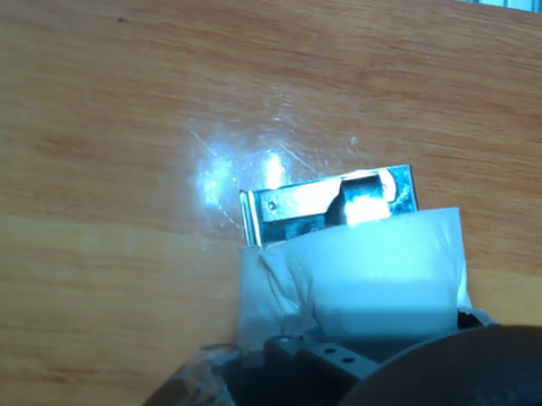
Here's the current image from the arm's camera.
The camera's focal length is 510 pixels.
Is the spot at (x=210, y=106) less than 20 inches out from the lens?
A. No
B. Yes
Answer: B.
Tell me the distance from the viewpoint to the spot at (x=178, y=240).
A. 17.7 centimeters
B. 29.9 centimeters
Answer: B.
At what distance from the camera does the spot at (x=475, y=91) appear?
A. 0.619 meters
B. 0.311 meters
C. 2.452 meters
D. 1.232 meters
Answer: B.
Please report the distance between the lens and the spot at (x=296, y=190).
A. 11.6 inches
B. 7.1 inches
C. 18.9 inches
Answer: A.
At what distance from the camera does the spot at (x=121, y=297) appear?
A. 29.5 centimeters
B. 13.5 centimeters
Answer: A.
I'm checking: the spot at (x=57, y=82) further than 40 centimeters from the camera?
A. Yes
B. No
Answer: B.
